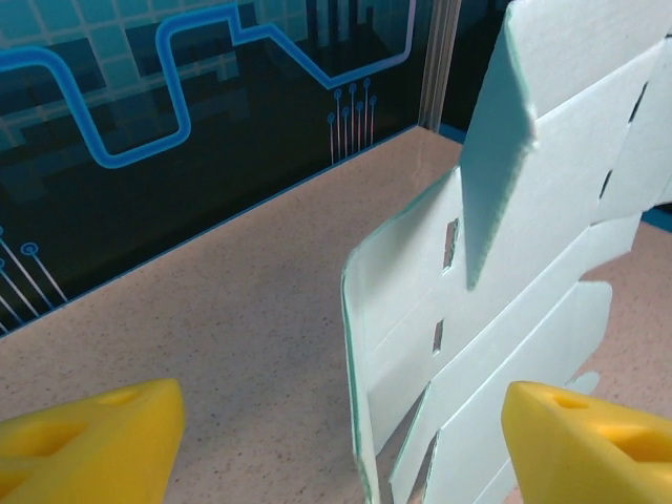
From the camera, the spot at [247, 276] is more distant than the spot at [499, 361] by 37 cm.
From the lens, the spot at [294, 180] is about 76 cm away.
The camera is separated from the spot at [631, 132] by 20 cm.
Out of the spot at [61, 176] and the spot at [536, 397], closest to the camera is the spot at [536, 397].
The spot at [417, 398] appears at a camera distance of 17 cm.
